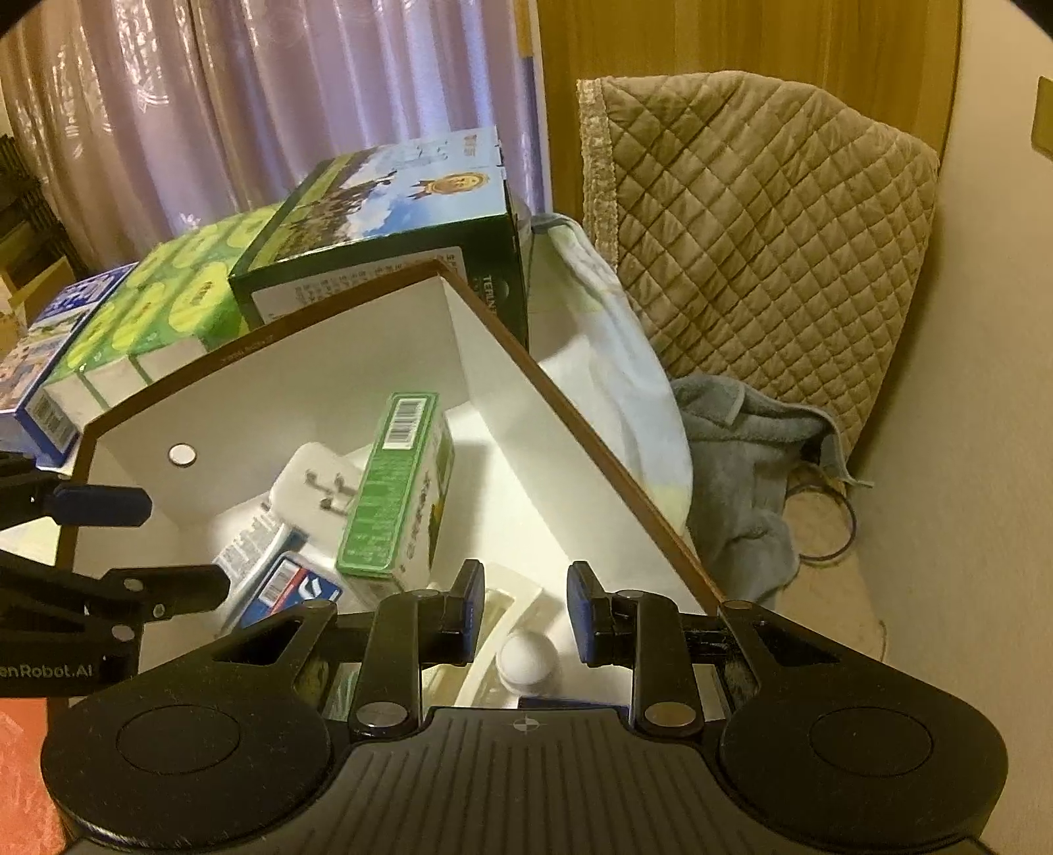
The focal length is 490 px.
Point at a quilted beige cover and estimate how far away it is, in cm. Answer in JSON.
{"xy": [756, 250], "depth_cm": 43.5}
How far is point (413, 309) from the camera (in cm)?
27.8
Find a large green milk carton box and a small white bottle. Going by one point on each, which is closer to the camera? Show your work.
Large green milk carton box: pixel (389, 230), depth ≈ 28.0 cm
Small white bottle: pixel (528, 659), depth ≈ 18.4 cm
Compare the depths: 18.4 < 28.0
Closer: small white bottle
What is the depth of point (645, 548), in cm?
15.8
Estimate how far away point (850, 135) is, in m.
0.329
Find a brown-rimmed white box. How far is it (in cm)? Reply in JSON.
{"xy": [514, 367], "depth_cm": 21.4}
